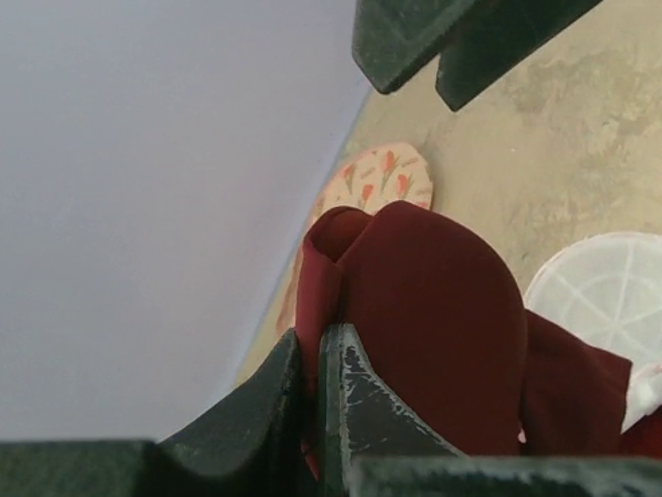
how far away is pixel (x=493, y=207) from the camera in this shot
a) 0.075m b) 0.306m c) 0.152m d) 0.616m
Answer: d
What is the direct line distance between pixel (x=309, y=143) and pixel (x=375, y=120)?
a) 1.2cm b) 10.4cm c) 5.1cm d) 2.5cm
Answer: b
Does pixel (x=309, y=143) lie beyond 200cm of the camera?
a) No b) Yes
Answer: a
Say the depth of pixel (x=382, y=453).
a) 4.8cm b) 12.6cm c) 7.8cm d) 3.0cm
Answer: c
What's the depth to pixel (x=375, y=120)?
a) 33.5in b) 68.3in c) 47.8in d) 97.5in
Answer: a
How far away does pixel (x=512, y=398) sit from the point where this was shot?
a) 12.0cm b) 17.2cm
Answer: b
